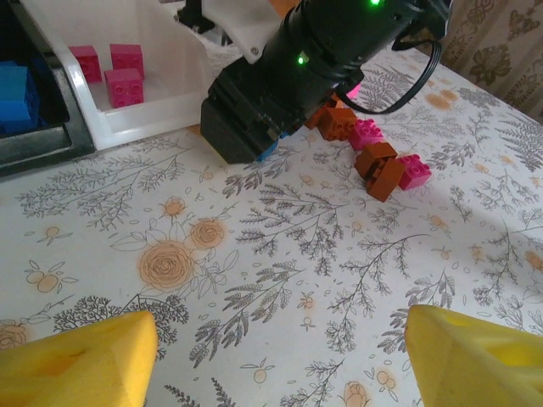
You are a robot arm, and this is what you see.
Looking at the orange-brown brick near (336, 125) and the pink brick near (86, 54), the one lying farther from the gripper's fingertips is the pink brick.
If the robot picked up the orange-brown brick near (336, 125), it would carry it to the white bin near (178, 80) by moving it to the left in the frame.
